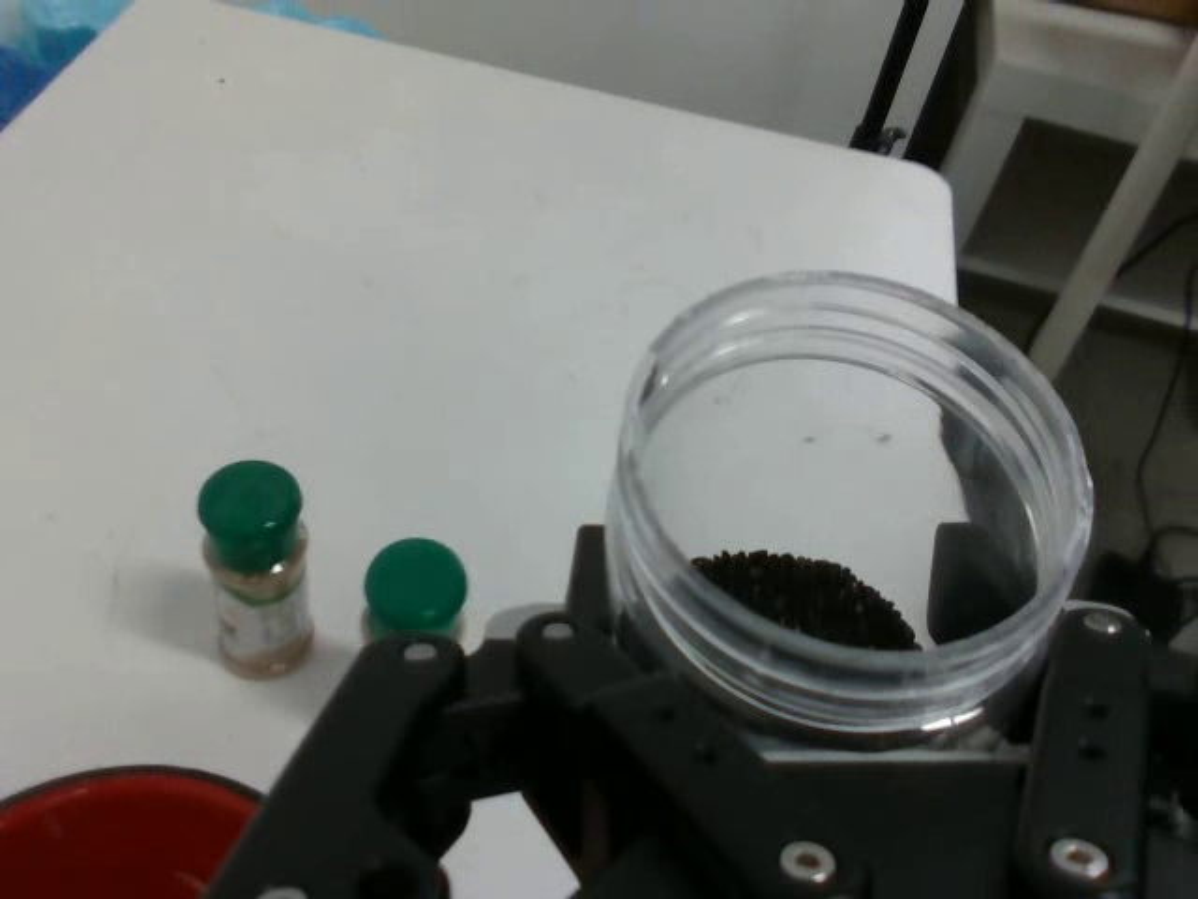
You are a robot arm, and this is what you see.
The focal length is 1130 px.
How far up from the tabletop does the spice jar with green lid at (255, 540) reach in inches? I'd say 4.0 inches.
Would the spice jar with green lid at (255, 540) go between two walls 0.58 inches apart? no
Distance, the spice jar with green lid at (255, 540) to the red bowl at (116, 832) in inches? That's roughly 4.2 inches.
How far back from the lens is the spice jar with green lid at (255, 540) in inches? Maybe 16.0 inches.
